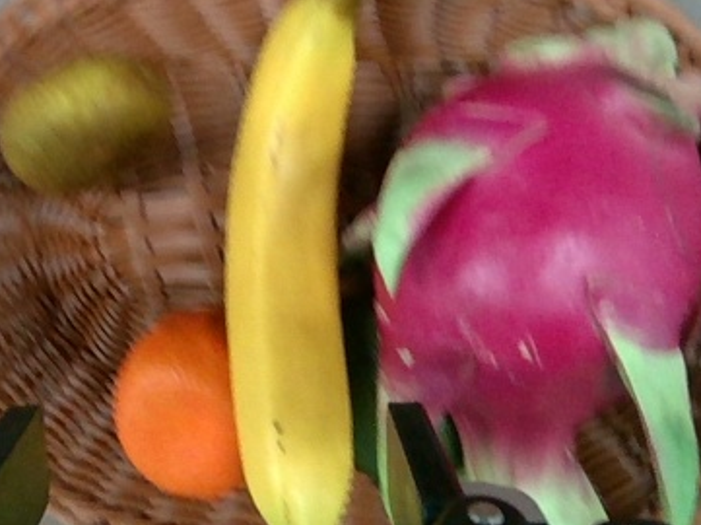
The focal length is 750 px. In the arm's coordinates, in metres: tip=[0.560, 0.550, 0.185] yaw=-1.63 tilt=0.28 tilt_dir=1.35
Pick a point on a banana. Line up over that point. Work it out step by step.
Banana: at (288, 251)
Where the gripper would land: (311, 308)
Offset right in the image ~ -0.009 m
Offset up in the image ~ 0.018 m
Image right, in the arm's axes = (cos(yaw), sin(yaw)) = (cos(-1.63), sin(-1.63)) = (-0.059, -0.998)
Image up, in the arm's axes = (-sin(yaw), cos(yaw)) = (0.998, -0.059)
Move = offset right * image right + offset up * image up = -0.009 * (-0.059, -0.998) + 0.018 * (0.998, -0.059) = (0.018, 0.008) m
Target = tip + move = (0.560, 0.550) + (0.018, 0.008) = (0.578, 0.558) m
Length of the move = sqrt(0.018**2 + 0.008**2) = 0.01970 m
Lined up before moving (within 0.02 m)? 0.01970 < 0.02, so yes
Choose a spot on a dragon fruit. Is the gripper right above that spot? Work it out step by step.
Dragon fruit: at (548, 244)
Where the gripper would land: (311, 308)
Offset right in the image ~ 0.073 m
Offset up in the image ~ 0.032 m
Image right, in the arm's axes = (cos(yaw), sin(yaw)) = (cos(-1.63), sin(-1.63)) = (-0.059, -0.998)
Image up, in the arm's axes = (-sin(yaw), cos(yaw)) = (0.998, -0.059)
Move = offset right * image right + offset up * image up = 0.073 * (-0.059, -0.998) + 0.032 * (0.998, -0.059) = (0.028, -0.075) m
Target = tip + move = (0.560, 0.550) + (0.028, -0.075) = (0.588, 0.475) m
Length of the move = sqrt(0.028**2 + (-0.075)**2) = 0.080 m
Lined up (within 0.02 m)? 0.080 >= 0.02, so no
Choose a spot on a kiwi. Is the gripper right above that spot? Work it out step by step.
Kiwi: at (80, 121)
Where the gripper would land: (311, 308)
Offset right in the image ~ -0.092 m
Offset up in the image ~ 0.065 m
Image right, in the arm's axes = (cos(yaw), sin(yaw)) = (cos(-1.63), sin(-1.63)) = (-0.059, -0.998)
Image up, in the arm's axes = (-sin(yaw), cos(yaw)) = (0.998, -0.059)
Move = offset right * image right + offset up * image up = -0.092 * (-0.059, -0.998) + 0.065 * (0.998, -0.059) = (0.070, 0.088) m
Target = tip + move = (0.560, 0.550) + (0.070, 0.088) = (0.630, 0.638) m
Length of the move = sqrt(0.070**2 + 0.088**2) = 0.112 m
Lined up (within 0.02 m)? 0.112 >= 0.02, so no
